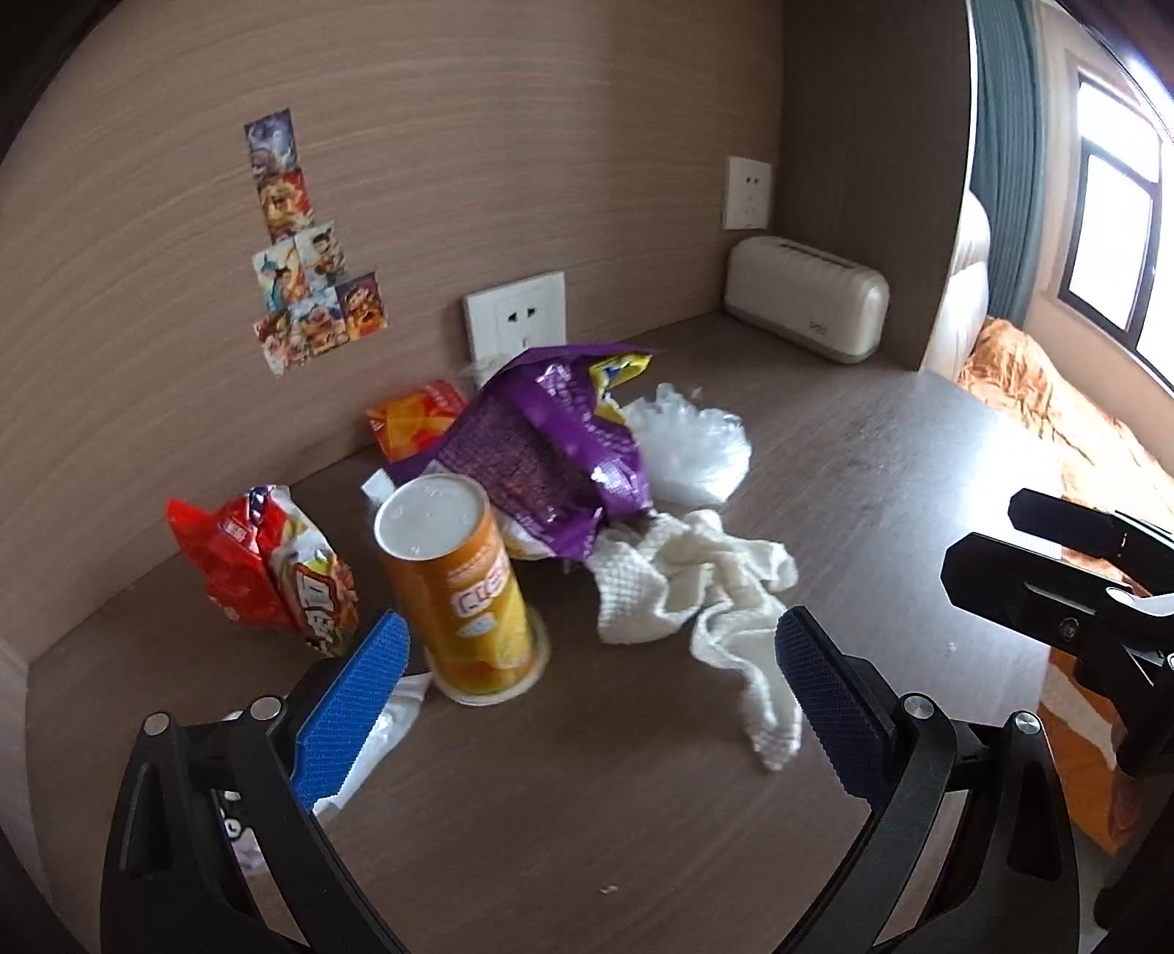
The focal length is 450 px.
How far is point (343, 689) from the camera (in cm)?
7.5
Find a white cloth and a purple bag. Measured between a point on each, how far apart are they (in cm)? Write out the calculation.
White cloth: pixel (687, 568), depth ≈ 19.1 cm
Purple bag: pixel (556, 468), depth ≈ 18.6 cm
Difference across the image ≈ 7.0 cm
Depth difference = 19.1 − 18.6 = 0.5 cm
Distance = √(difference across the image² + depth difference²) = √(7.0² + 0.5²) = 7.0 cm
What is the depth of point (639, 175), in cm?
31.3
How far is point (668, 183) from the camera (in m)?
0.34
